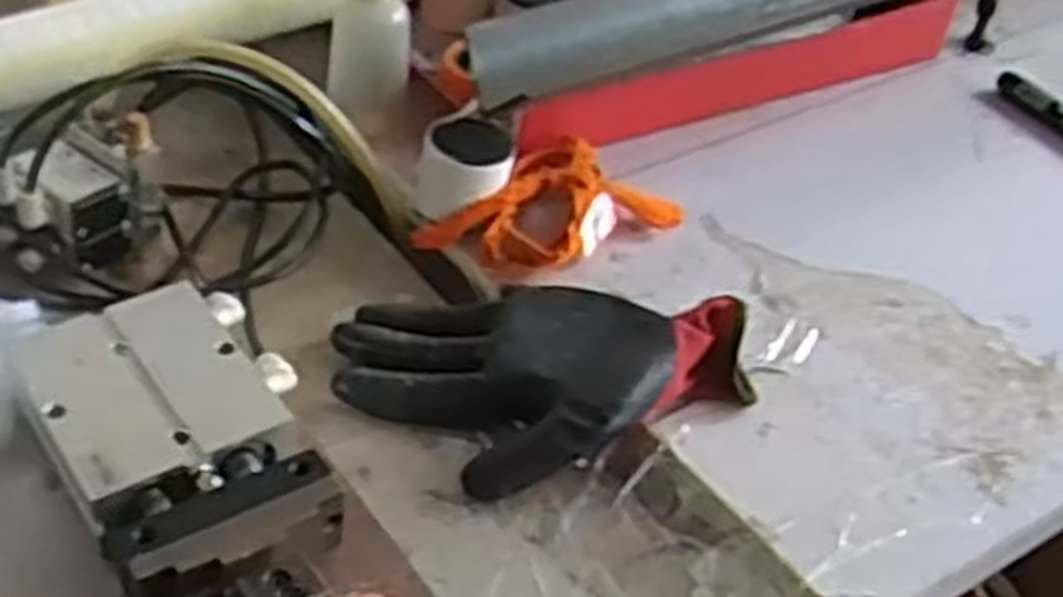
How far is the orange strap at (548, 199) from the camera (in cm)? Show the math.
Edge pixels: (413, 242), (684, 212)
Real size ~ 15.3 cm
Size in the image = sqrt((684 - 413)**2 + (242 - 212)**2) = 273 px
Focal length ~ 1230 px
Distance from the camera = focal length * real size / size in the image = 1230 * 15.3 / 273 = 68.9 cm
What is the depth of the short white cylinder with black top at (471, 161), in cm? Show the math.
Edge pixels: (464, 115), (463, 209)
Real size ~ 5.3 cm
Size in the image = sqrt((464 - 463)**2 + (209 - 115)**2) = 94 px
Distance from the camera = focal length * real size / size in the image = 1230 * 5.3 / 94 = 69.4 cm
